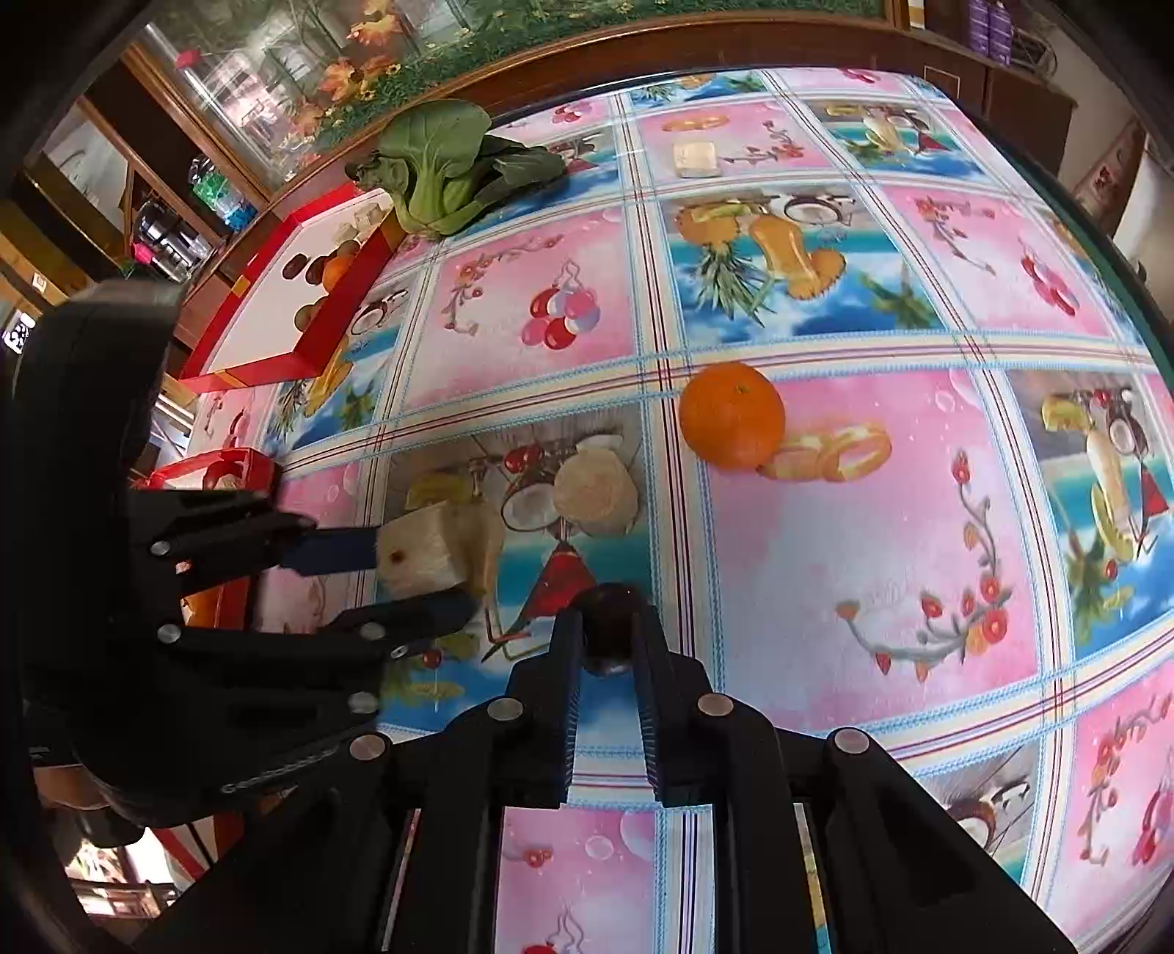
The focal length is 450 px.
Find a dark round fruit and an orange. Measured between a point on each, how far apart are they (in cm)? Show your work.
Dark round fruit: pixel (609, 607), depth ≈ 13.2 cm
Orange: pixel (731, 415), depth ≈ 13.3 cm
Gap in the image plane ≈ 6.9 cm
Depth gap = 13.3 - 13.2 = 0.1 cm
Total distance = sqrt(gap in the image plane^2 + depth gap^2) = sqrt(6.9^2 + 0.1^2) = 6.9 cm
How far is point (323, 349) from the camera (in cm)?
25.7
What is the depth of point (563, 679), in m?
0.089
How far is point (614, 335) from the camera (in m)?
0.192
